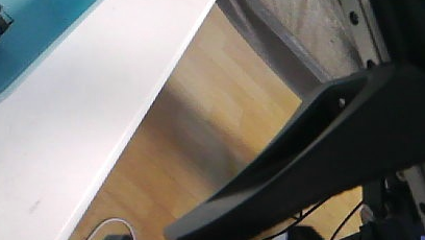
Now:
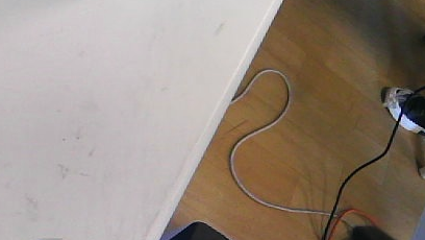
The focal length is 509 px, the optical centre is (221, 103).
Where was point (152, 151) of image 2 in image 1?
out of view
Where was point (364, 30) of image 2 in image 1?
[209, 180]
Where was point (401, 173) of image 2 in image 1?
out of view
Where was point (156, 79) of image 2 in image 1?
out of view
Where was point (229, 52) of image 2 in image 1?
[43, 230]
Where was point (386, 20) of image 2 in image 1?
[230, 170]
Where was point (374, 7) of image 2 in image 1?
[219, 158]
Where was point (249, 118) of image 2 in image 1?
out of view
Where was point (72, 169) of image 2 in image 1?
out of view
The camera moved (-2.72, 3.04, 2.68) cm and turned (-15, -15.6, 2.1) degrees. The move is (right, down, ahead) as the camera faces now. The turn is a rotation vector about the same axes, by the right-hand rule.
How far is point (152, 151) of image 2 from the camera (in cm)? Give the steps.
Same point in image 1: out of view, so can't triangulate
Estimated depth ≈ 33.6 cm
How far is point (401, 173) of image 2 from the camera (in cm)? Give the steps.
Same point in image 1: out of view, so can't triangulate
Estimated depth ≈ 141.3 cm
